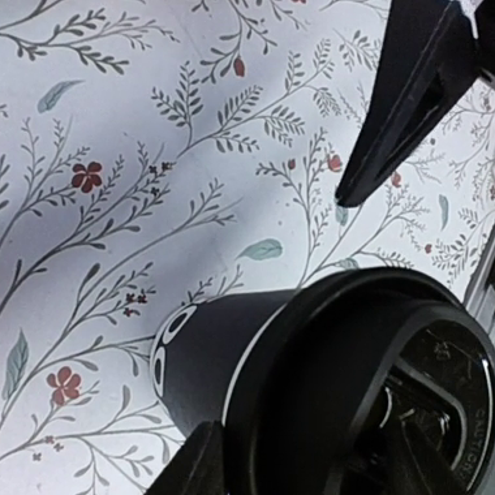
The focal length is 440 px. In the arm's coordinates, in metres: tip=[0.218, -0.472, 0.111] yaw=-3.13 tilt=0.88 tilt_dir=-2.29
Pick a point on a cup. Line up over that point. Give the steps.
Cup: at (219, 361)
Spot straight below the gripper: (306, 442)
Error right in the picture: about -0.005 m
Error up in the picture: about 0.016 m
Picture right, in the arm's axes = (cos(yaw), sin(yaw)) = (cos(-3.13), sin(-3.13)) = (-1.000, -0.012)
Picture up, in the arm's axes = (-sin(yaw), cos(yaw)) = (0.012, -1.000)
Move = error right * picture right + error up * picture up = -0.005 * (-1.000, -0.012) + 0.016 * (0.012, -1.000) = (0.005, -0.016) m
New position = tip + move = (0.218, -0.472) + (0.005, -0.016) = (0.223, -0.488) m
Distance to move = sqrt(0.005^2 + (-0.016)^2) = 0.017 m
Lined up to begin with (within 0.02 m)? 0.017 < 0.02, so yes
